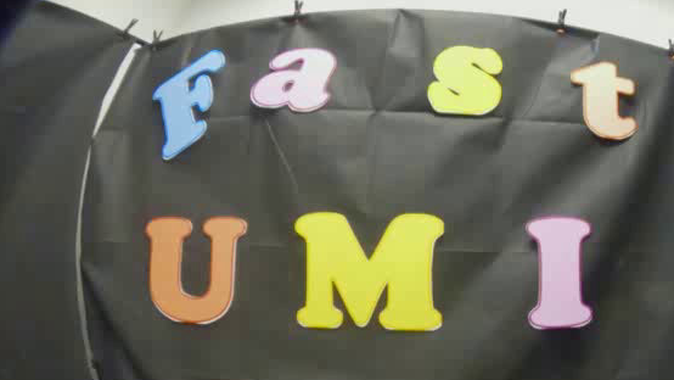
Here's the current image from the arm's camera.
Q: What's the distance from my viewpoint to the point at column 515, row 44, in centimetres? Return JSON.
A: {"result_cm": 98.3}
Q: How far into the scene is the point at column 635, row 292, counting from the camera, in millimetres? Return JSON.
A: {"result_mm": 720}
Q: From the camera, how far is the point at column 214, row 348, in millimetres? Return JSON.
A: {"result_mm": 939}
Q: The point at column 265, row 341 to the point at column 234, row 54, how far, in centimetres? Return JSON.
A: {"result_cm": 98.1}
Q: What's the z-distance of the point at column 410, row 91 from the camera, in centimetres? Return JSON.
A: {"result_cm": 99.6}
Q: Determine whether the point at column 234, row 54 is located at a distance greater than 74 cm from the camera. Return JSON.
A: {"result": true}
